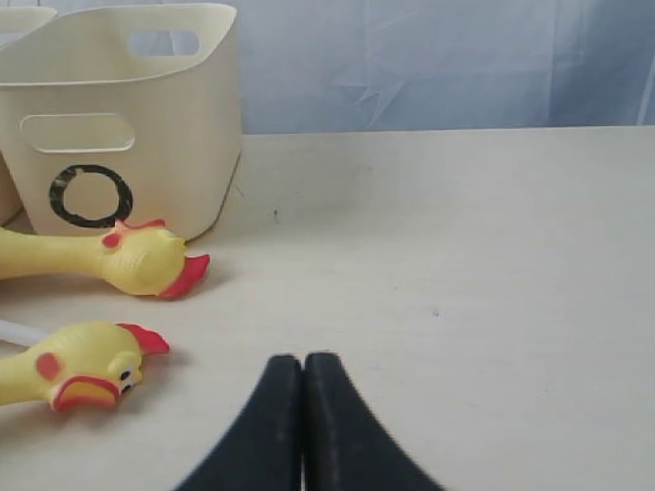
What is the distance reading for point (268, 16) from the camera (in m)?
0.76

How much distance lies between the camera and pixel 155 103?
0.42 metres

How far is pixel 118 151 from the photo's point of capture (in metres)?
0.44

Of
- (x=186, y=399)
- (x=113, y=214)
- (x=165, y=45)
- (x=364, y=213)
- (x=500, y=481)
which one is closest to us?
(x=500, y=481)

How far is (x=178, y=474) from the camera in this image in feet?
1.05

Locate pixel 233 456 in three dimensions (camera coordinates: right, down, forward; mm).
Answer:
(-12, 27, 80)

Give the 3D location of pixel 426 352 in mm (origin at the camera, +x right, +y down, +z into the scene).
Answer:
(62, 67, 389)

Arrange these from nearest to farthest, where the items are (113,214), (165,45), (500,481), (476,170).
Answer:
1. (500,481)
2. (113,214)
3. (476,170)
4. (165,45)

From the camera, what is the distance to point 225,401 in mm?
361

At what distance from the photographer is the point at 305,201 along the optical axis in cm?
56.1

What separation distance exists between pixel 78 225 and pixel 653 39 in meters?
0.67

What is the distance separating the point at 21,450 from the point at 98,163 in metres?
0.20

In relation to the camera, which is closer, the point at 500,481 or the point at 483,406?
the point at 500,481

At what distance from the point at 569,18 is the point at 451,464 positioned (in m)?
0.59

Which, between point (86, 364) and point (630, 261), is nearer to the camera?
point (86, 364)

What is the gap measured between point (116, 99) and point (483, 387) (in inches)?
11.78

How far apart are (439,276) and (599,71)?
17.92 inches

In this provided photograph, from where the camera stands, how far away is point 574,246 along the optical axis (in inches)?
18.99

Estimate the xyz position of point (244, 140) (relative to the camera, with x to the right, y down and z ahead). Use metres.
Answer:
(-0.093, -0.118, 0.686)

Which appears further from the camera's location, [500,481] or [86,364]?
[86,364]

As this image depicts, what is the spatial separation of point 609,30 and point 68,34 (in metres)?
0.60

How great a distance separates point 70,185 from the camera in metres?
0.46

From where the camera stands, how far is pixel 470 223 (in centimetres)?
51.8
